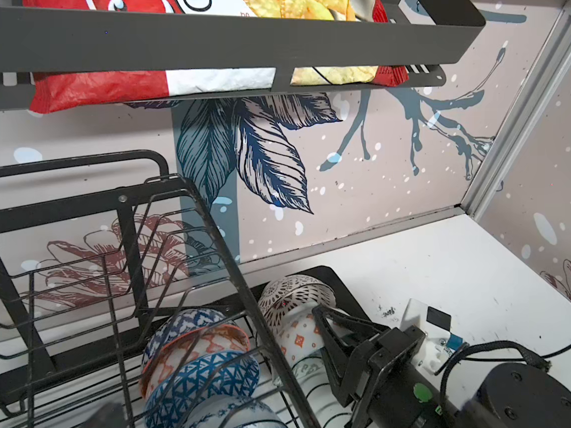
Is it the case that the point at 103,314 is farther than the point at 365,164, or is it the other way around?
the point at 365,164

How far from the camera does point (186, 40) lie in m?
0.21

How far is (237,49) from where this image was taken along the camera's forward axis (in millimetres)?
228

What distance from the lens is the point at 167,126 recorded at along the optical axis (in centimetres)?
41.5

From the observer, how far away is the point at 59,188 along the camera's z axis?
1.302 ft

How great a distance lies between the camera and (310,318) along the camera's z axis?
0.35 metres

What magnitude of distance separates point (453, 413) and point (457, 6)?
1.126 feet

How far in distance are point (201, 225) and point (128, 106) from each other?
19.0 cm

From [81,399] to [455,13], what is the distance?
1.793ft

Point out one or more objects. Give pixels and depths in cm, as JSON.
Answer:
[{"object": "raised tier", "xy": [18, 218], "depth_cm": 24.3}]

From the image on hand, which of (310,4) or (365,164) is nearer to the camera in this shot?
(310,4)

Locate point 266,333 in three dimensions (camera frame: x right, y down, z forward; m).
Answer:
(-0.011, 0.063, 0.188)

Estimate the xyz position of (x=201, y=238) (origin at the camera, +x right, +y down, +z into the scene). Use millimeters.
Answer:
(-131, 36, 526)

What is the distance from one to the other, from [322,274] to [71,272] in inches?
13.62

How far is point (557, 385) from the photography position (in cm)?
20.6

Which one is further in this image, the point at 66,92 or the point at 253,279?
the point at 253,279

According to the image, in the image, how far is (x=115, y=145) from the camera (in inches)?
15.72

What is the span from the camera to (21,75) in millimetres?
212
